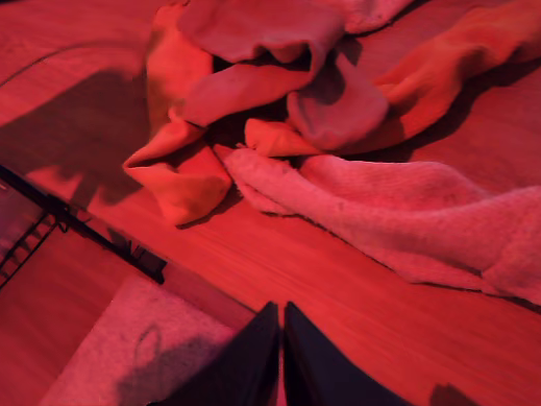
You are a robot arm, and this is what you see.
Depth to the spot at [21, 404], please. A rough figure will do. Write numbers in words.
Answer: One thousand one hundred forty millimetres.
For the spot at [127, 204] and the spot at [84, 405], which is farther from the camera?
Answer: The spot at [84, 405].
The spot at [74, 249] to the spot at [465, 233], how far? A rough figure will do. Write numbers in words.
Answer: One thousand three hundred six millimetres.
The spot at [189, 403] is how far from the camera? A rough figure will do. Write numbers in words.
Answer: Seventy-nine millimetres.
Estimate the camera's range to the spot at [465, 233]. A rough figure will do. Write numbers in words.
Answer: Two hundred nine millimetres.
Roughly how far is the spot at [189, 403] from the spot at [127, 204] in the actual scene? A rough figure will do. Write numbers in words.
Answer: Two hundred eighty-two millimetres.
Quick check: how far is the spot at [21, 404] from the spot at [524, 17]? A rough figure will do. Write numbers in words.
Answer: One thousand two hundred eighty-eight millimetres.
